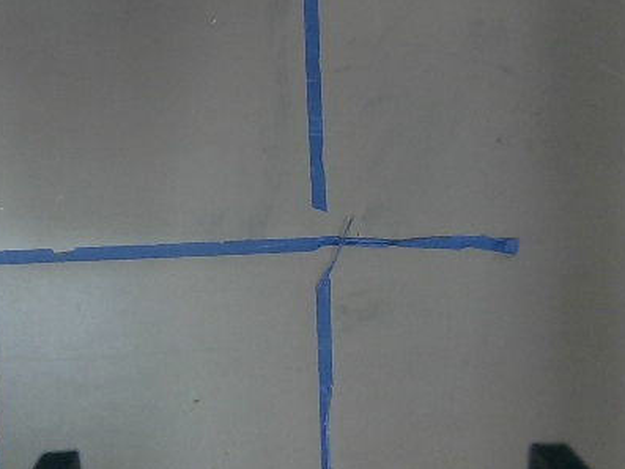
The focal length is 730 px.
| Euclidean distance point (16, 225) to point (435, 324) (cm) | 30.3 |
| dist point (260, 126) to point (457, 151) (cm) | 13.6 |
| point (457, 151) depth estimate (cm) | 51.2 |
